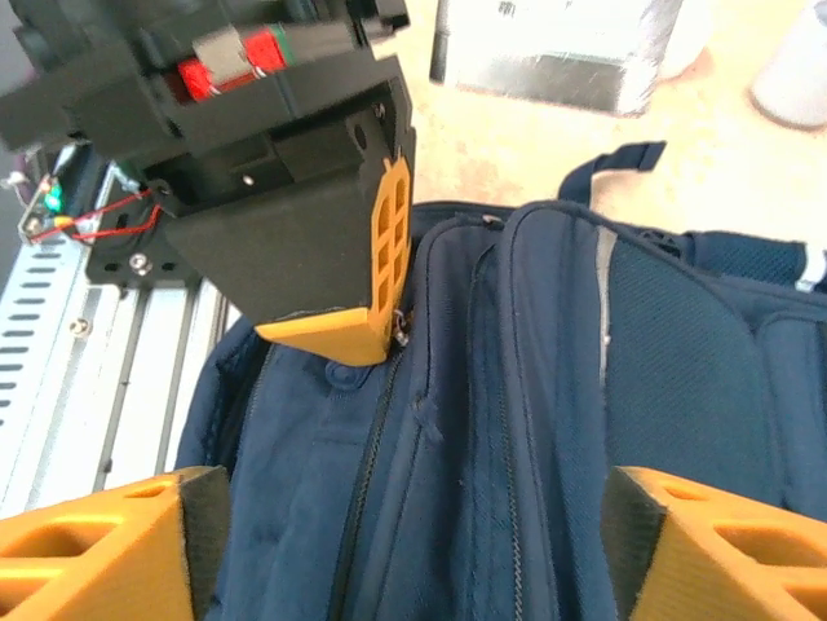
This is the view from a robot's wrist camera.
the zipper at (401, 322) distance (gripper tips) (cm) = 8
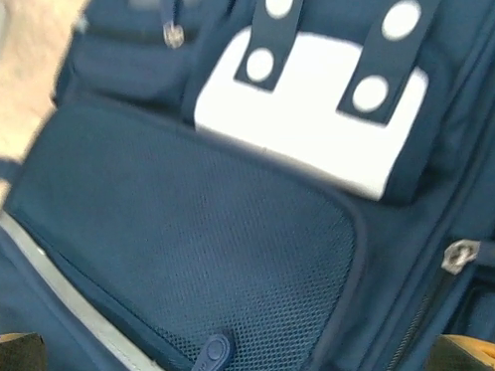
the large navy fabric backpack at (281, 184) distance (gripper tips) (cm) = 9
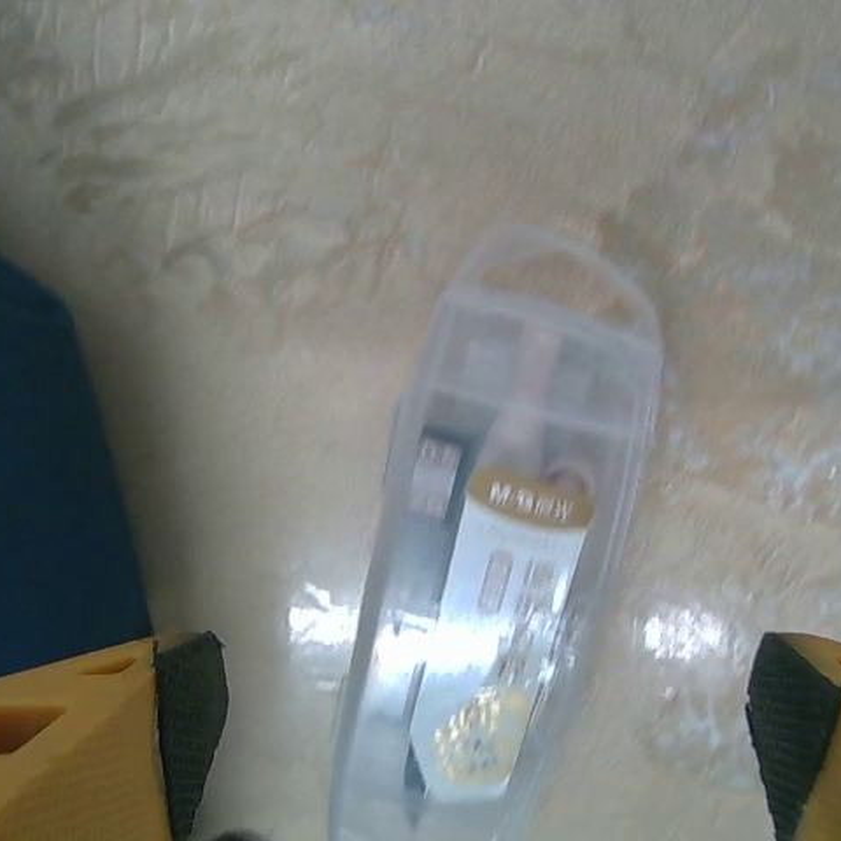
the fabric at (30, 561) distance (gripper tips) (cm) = 8
